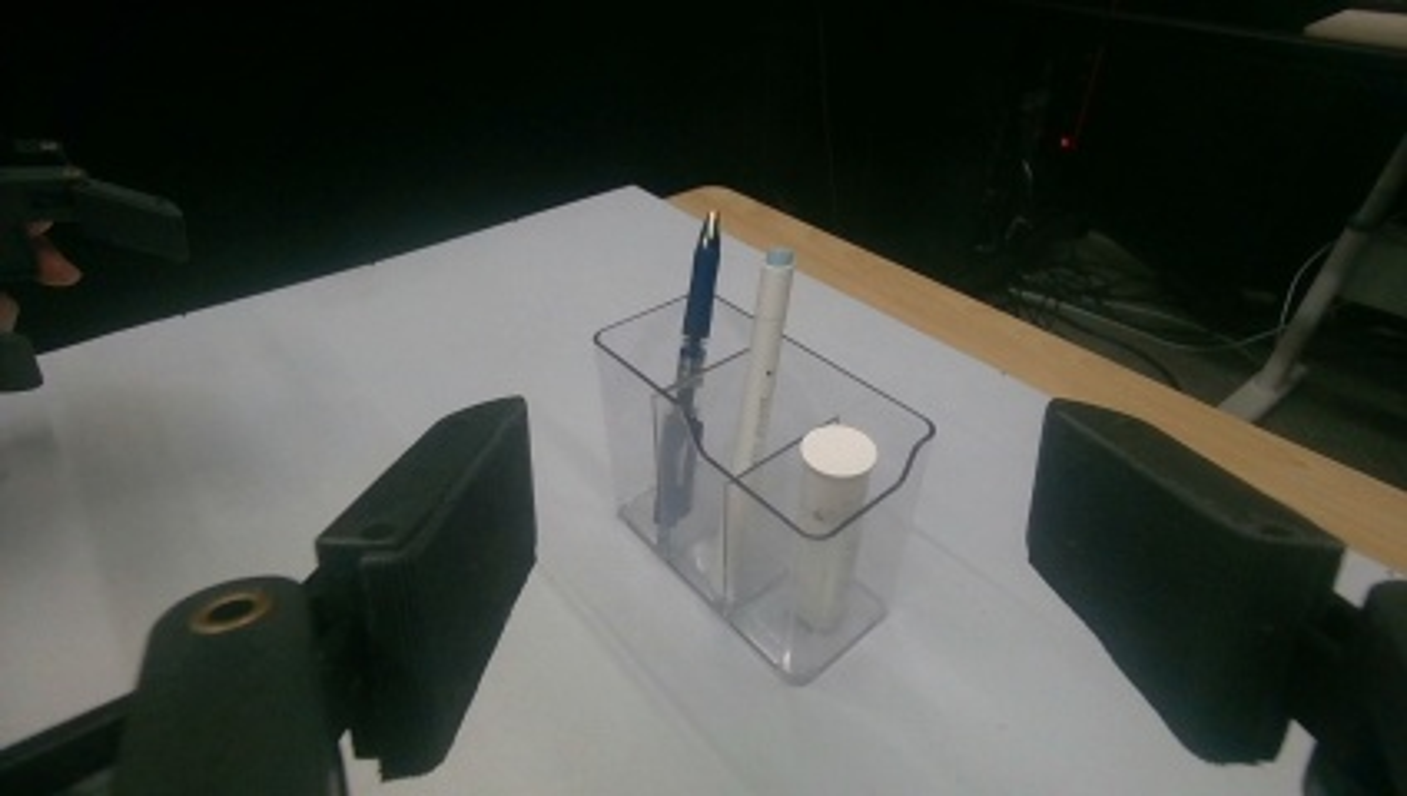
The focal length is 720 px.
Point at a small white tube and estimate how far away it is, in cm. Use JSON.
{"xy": [837, 446], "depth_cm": 25.7}
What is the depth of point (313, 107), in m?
0.995
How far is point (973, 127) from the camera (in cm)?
154.6
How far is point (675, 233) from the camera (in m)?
0.605
